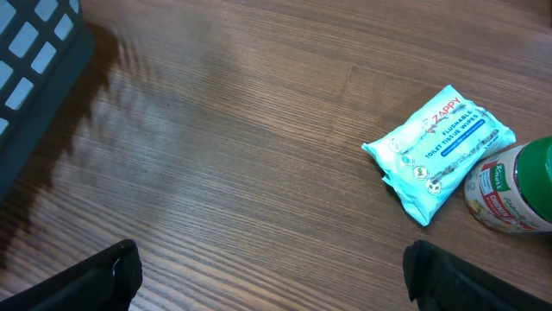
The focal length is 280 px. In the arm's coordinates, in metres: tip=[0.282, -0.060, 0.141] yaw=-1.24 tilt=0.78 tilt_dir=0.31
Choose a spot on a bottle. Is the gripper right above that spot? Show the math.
Bottle: at (509, 181)
Spot straight below the gripper: (270, 253)
Error right in the image ≈ 0.175 m
Error up in the image ≈ 0.051 m
Image right, in the arm's axes = (cos(yaw), sin(yaw)) = (cos(-1.24), sin(-1.24)) = (0.325, -0.946)
Image up, in the arm's axes = (-sin(yaw), cos(yaw)) = (0.946, 0.325)
Move = error right × image right + error up × image up = 0.175 × (0.325, -0.946) + 0.051 × (0.946, 0.325) = (0.105, -0.149) m
Goal = tip + move = (0.282, -0.060) + (0.105, -0.149) = (0.387, -0.209) m
Length of the move = √(0.105² + (-0.149)²) = 0.182 m
Lined up (within 0.02 m)? 0.182 ≥ 0.02, so no
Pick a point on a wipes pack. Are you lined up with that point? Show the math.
Wipes pack: at (426, 155)
Spot straight below the gripper: (270, 253)
Error right in the image ≈ 0.133 m
Error up in the image ≈ 0.081 m
Image right, in the arm's axes = (cos(yaw), sin(yaw)) = (cos(-1.24), sin(-1.24)) = (0.325, -0.946)
Image up, in the arm's axes = (-sin(yaw), cos(yaw)) = (0.946, 0.325)
Move = error right × image right + error up × image up = 0.133 × (0.325, -0.946) + 0.081 × (0.946, 0.325) = (0.120, -0.099) m
Goal = tip + move = (0.282, -0.060) + (0.120, -0.099) = (0.402, -0.159) m
Length of the move = √(0.120² + (-0.099)²) = 0.156 m
Lined up (within 0.02 m)? 0.156 ≥ 0.02, so no
